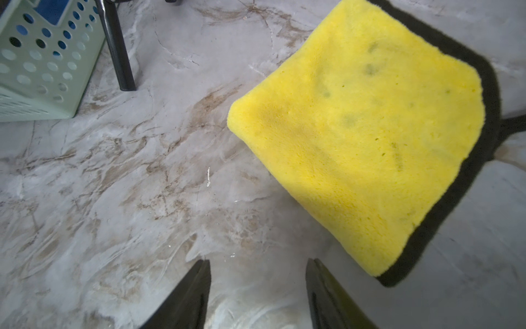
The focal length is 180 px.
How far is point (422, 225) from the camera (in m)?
0.106
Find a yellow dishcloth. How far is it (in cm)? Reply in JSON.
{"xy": [355, 136], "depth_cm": 13.4}
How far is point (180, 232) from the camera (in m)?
0.161
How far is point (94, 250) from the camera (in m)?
0.176
